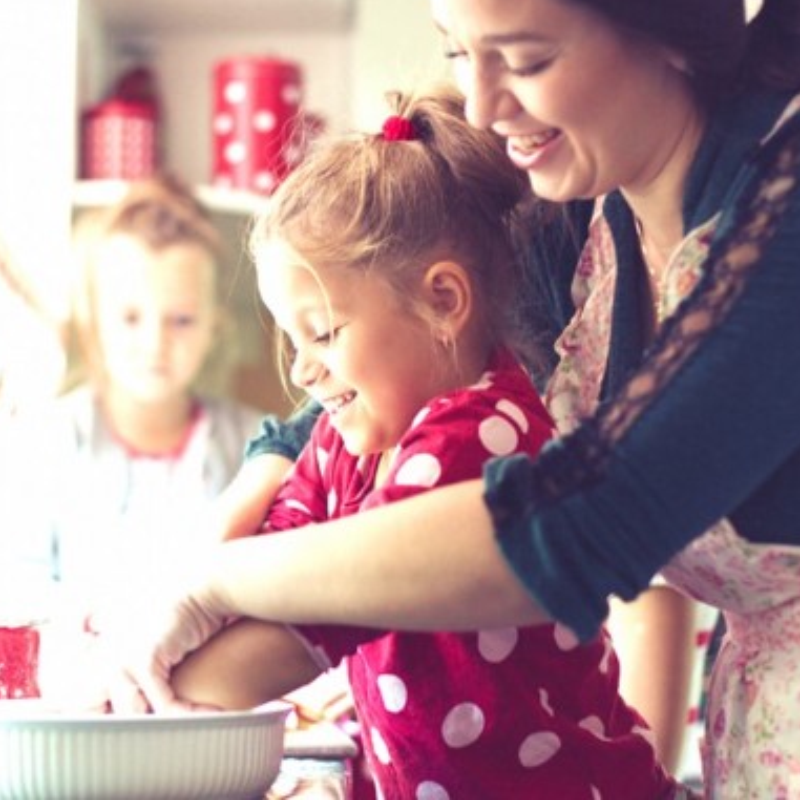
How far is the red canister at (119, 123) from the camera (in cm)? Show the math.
Opposite edges: (132, 66), (132, 181)
Actual span ≈ 23.2 cm
Span in the image = 181 − 66 = 115 px
Focal length ≈ 1800 px
Distance = focal length × actual span / span in the image = 1800 × 23.2 / 115 = 363.1 cm
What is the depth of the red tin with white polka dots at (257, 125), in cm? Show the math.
Opposite edges: (259, 55), (257, 195)
Actual span ≈ 28.4 cm
Span in the image = √((259 − 257)² + (195 − 55)²) = 140 px
Distance = focal length × actual span / span in the image = 1800 × 28.4 / 140 = 365.1 cm
